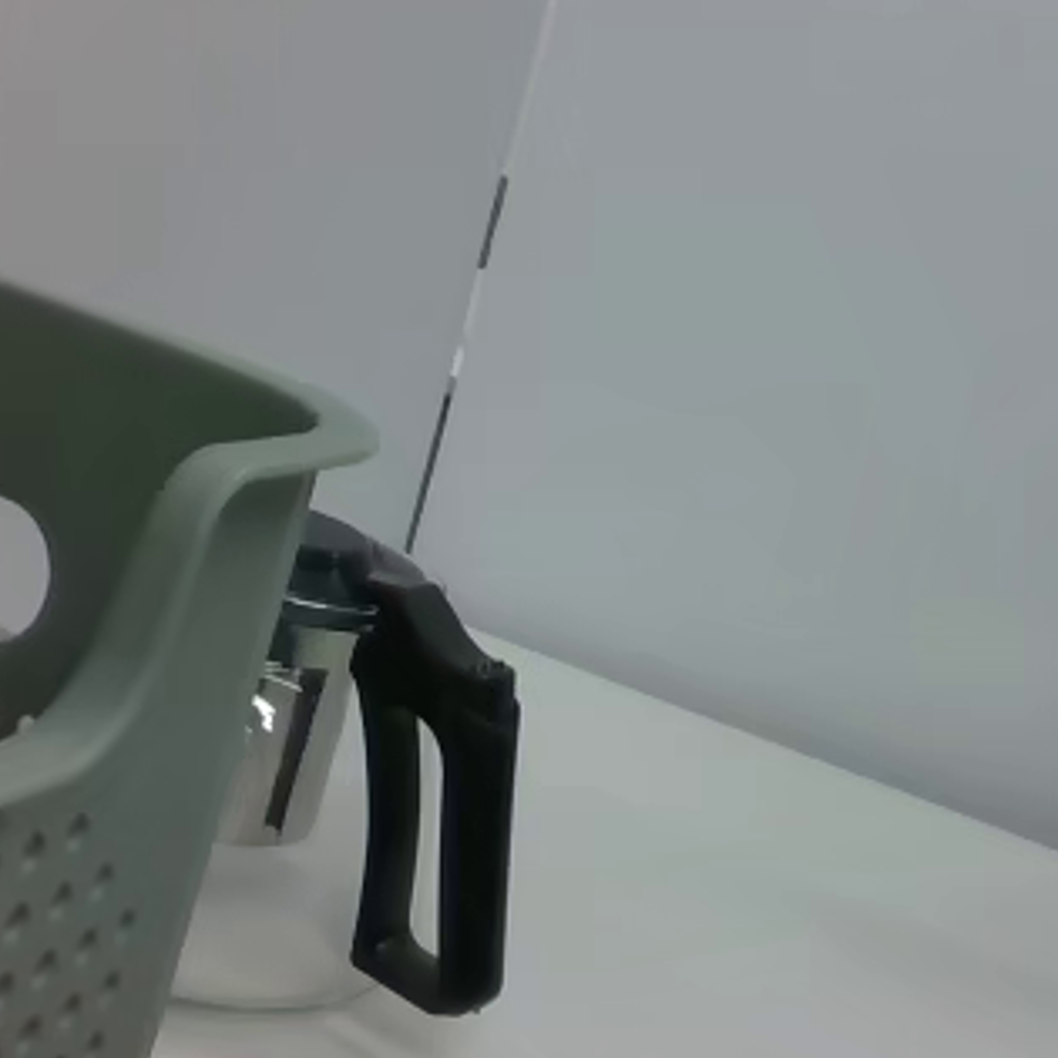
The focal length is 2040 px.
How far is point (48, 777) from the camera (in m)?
0.246
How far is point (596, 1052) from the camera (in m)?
0.566
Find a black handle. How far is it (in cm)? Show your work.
Position in the image: (418, 670)
Endpoints: (436, 586), (436, 1012)
Span in the image = 1012 - 586 = 426 px
Real span ≈ 10.9 cm
Distance from the camera = focal length · real span / span in the image = 2040 · 10.9 / 426 = 52.2 cm
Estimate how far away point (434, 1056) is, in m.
0.538
